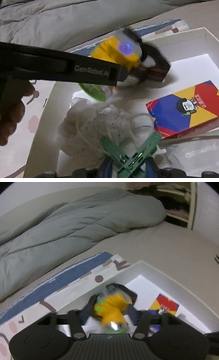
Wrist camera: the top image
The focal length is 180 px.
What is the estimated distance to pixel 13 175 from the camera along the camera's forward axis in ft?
0.822

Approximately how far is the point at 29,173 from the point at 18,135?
16.0 centimetres

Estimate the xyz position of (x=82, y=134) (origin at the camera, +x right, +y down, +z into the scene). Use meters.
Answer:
(-0.032, 0.051, 0.203)

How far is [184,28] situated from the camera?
1.062ft

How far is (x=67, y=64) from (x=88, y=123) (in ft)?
0.308

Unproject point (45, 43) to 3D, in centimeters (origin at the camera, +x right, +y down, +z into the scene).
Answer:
(-20.6, -15.0, 55.1)

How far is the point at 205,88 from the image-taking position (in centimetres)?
20.1

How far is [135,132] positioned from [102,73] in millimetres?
78

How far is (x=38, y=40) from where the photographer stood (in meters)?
0.555

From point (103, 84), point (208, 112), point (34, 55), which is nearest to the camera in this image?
point (34, 55)

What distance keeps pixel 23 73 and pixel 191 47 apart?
25.3cm

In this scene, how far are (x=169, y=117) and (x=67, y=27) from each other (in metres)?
0.453

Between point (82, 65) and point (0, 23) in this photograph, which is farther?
point (0, 23)

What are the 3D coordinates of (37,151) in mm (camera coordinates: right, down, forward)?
(-96, 77, 214)

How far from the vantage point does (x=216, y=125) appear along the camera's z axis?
17.1cm

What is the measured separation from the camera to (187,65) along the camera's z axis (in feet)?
0.885

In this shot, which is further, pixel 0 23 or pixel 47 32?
pixel 0 23

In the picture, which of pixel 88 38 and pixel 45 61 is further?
pixel 88 38

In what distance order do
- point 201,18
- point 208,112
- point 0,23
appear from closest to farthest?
point 208,112
point 201,18
point 0,23

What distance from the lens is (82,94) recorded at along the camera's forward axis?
1.071ft

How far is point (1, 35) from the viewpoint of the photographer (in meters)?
0.600

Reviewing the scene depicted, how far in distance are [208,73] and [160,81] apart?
74mm

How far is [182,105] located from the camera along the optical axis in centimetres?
19.5
